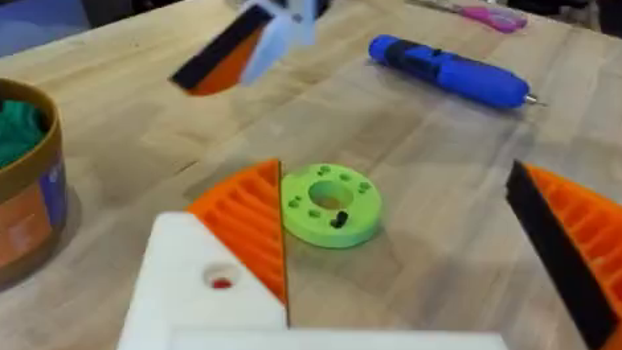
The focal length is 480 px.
Input: Which object lies further away from the lens, the point at (588, 144) or the point at (230, 74)?
Output: point at (588, 144)
Input: Is the point at (37, 227) more distant from the camera than 10 cm?
Output: Yes.
Input: Estimate the distance between the camera and the point at (388, 38). Report lengths in centimetres. No need to be exact. Just the number.
Output: 65
Input: The point at (80, 5) and the point at (549, 98): which of them is farther from the lens?
Output: point at (80, 5)
Input: Depth of the point at (236, 275) from the viewer, in centimetres? No need to be exact. Just the number.
Output: 15
Input: Roughly how far is the point at (80, 5) from the point at (236, 275) in the actual scene, in centimetres? No need to be exact. Just the number.
Output: 173
Input: Determine the distance from the point at (588, 144) to the point at (388, 38). Report lengths in centimetres. No need to be exact. Just the number.
Output: 27
